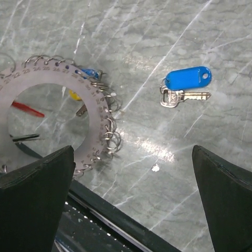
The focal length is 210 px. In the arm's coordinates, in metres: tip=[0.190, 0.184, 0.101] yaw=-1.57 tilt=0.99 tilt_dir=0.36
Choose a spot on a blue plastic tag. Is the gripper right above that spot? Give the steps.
Blue plastic tag: at (186, 84)
Where the gripper would land: (174, 143)
Offset right in the picture ≈ 0.015 m
Offset up in the picture ≈ 0.064 m
Picture right, in the arm's axes = (cos(yaw), sin(yaw)) = (cos(-1.57), sin(-1.57)) = (0.001, -1.000)
Picture up, in the arm's axes = (-sin(yaw), cos(yaw)) = (1.000, 0.001)
Move = offset right × picture right + offset up × picture up = 0.015 × (0.001, -1.000) + 0.064 × (1.000, 0.001) = (0.064, -0.015) m
Target = tip + move = (0.190, 0.184) + (0.064, -0.015) = (0.254, 0.169) m
Distance to move = √(0.064² + (-0.015)²) = 0.066 m
Lined up (within 0.02 m)? 0.066 ≥ 0.02, so no
